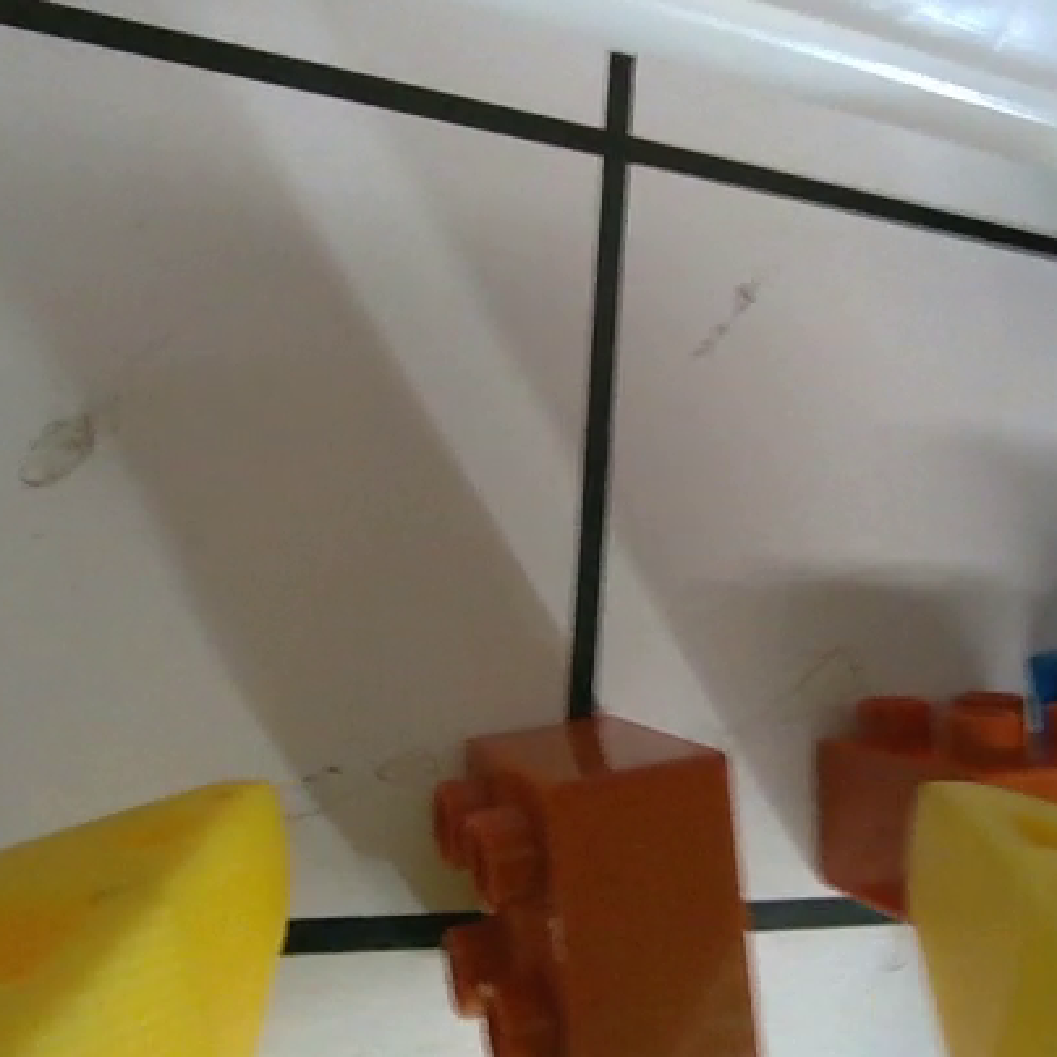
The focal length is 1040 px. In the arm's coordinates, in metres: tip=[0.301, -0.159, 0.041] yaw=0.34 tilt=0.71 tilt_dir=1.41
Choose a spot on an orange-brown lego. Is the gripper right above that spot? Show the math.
Orange-brown lego: at (597, 924)
Where the gripper would land: (590, 831)
Gap right in the picture ~ 0.000 m
Gap up in the picture ~ -0.008 m
Picture right, in the arm's axes = (cos(yaw), sin(yaw)) = (cos(0.34), sin(0.34)) = (0.943, 0.333)
Picture up, in the arm's axes = (-sin(yaw), cos(yaw)) = (-0.333, 0.943)
Move = gap right * picture right + gap up * picture up = 0.000 * (0.943, 0.333) + (-0.008) * (-0.333, 0.943) = (0.003, -0.008) m
New position = tip + move = (0.301, -0.159) + (0.003, -0.008) = (0.304, -0.167) m
Distance to move = sqrt(0.003**2 + (-0.008)**2) = 0.009 m
Lined up (within 0.02 m)? 0.009 < 0.02, so yes
